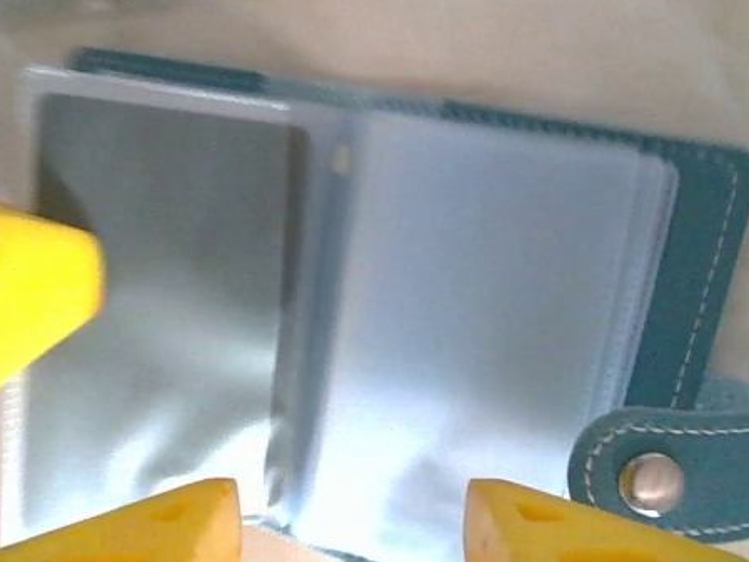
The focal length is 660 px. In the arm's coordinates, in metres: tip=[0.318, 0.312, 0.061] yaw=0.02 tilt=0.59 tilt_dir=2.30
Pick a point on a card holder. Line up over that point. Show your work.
Card holder: pixel (381, 361)
Where the gripper would land: (435, 438)
Error right in the image: about -0.011 m
Error up in the image: about 0.015 m
Image right, in the arm's axes = (cos(yaw), sin(yaw)) = (cos(0.02), sin(0.02)) = (1.000, 0.020)
Image up, in the arm's axes = (-sin(yaw), cos(yaw)) = (-0.020, 1.000)
Move = error right * image right + error up * image up = -0.011 * (1.000, 0.020) + 0.015 * (-0.020, 1.000) = (-0.011, 0.015) m
Target = tip + move = (0.318, 0.312) + (-0.011, 0.015) = (0.307, 0.327) m
Length of the move = sqrt((-0.011)^2 + 0.015^2) = 0.019 m
Lined up to begin with (within 0.02 m)? 0.019 < 0.02, so yes
